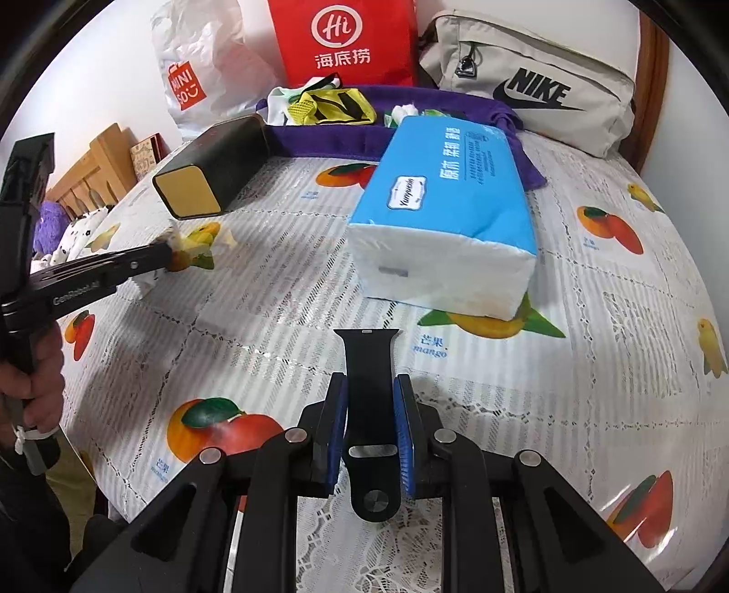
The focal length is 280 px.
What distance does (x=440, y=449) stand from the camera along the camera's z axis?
72 mm

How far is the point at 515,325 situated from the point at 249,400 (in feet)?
0.497

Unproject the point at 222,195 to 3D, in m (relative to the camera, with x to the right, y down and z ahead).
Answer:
(-0.142, -0.109, 0.225)

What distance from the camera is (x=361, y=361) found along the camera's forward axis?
0.134 meters

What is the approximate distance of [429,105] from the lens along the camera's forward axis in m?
0.335

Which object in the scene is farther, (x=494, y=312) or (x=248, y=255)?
(x=248, y=255)

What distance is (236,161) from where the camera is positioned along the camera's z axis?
0.231 metres

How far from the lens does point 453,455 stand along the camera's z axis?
0.069m

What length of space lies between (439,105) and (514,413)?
41.7 cm

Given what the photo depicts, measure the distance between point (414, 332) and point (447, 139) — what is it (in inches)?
4.99

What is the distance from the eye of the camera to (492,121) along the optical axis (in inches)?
10.38

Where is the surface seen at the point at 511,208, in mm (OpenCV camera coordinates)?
(68, -49, 116)

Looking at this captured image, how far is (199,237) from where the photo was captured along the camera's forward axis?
219 mm

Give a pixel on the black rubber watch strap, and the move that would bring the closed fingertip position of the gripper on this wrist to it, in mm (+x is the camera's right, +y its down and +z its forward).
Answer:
(370, 365), offset (-1, -10, 3)

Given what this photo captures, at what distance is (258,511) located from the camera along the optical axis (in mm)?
47

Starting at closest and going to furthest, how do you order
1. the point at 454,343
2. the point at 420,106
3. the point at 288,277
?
the point at 454,343 → the point at 288,277 → the point at 420,106

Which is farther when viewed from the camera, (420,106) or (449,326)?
(420,106)

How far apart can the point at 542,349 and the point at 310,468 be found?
0.432 feet
